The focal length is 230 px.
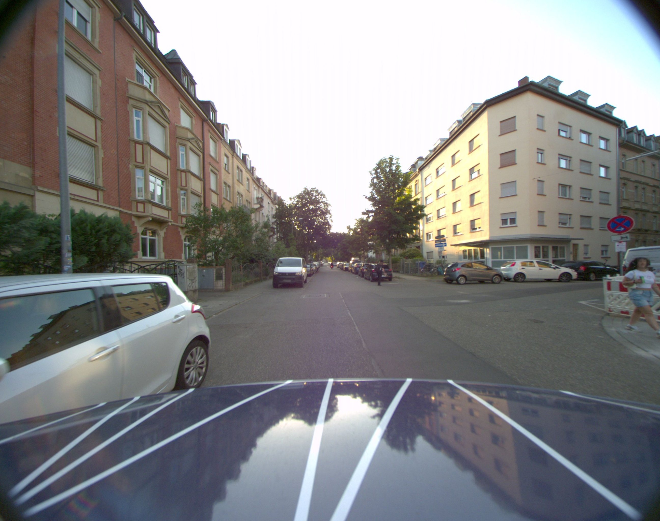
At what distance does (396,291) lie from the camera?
12.3m

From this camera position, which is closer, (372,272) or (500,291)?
(500,291)

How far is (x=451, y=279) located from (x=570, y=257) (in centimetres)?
1718

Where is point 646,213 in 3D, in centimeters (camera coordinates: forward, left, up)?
(2862, -3887, 618)

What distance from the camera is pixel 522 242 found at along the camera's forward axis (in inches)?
804

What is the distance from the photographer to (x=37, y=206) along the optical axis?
356 inches

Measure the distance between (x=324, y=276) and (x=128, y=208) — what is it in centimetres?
1782

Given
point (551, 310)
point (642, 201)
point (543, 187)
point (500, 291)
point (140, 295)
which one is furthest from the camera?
point (642, 201)

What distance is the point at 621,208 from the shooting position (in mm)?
26107

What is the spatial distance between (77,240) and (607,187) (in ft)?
135

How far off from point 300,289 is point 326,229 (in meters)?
25.0

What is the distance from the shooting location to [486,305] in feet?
27.7

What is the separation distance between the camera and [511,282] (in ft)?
54.3

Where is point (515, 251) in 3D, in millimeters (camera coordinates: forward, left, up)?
(20819, -16514, 1035)

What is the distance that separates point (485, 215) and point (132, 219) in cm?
2831

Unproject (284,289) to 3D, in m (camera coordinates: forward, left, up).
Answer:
(14.78, 3.01, -1.67)

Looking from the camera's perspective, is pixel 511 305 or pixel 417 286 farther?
pixel 417 286

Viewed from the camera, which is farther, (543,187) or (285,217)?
(285,217)

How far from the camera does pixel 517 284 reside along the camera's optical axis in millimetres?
14948

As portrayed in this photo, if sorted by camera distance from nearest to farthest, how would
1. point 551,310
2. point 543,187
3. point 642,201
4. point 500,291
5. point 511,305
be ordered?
point 551,310 < point 511,305 < point 500,291 < point 543,187 < point 642,201

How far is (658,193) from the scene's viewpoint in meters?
30.0

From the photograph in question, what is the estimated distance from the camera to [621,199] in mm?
26150

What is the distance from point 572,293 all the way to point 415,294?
281 inches
